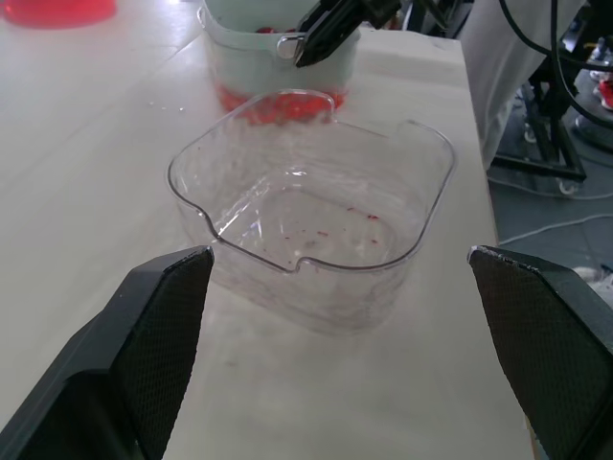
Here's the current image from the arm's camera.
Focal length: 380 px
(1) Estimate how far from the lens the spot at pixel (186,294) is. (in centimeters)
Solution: about 7.9 centimeters
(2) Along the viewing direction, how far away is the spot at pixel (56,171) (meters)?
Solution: about 0.313 meters
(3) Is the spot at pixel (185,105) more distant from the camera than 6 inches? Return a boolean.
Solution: true
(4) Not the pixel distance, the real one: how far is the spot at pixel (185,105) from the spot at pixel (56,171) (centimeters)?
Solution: about 14.5 centimeters
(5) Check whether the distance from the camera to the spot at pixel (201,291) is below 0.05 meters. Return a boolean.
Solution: false
